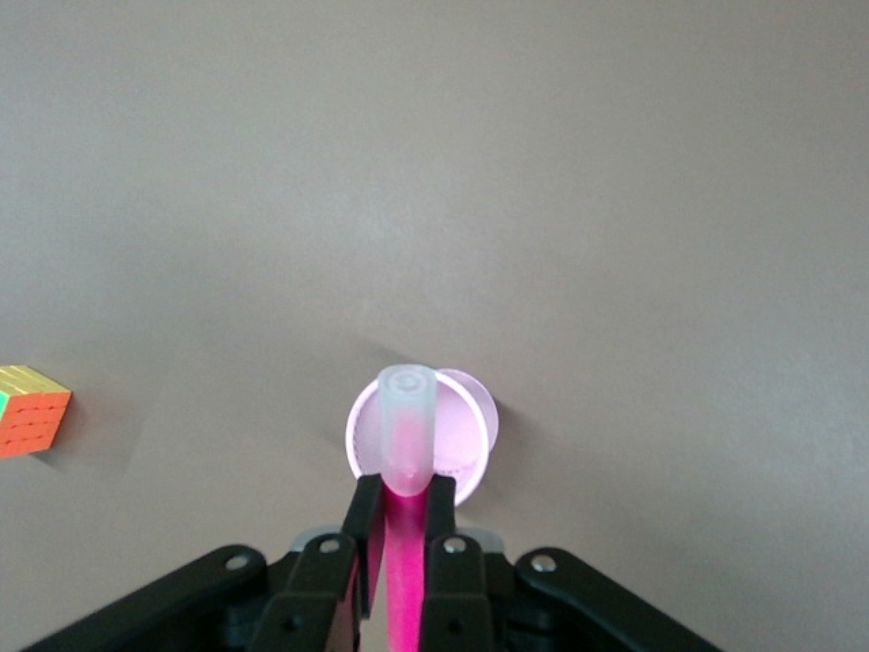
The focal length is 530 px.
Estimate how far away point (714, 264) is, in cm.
37.6
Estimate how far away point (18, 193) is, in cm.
50.7
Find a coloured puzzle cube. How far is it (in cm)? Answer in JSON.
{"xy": [34, 401], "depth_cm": 45.1}
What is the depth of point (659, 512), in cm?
37.8
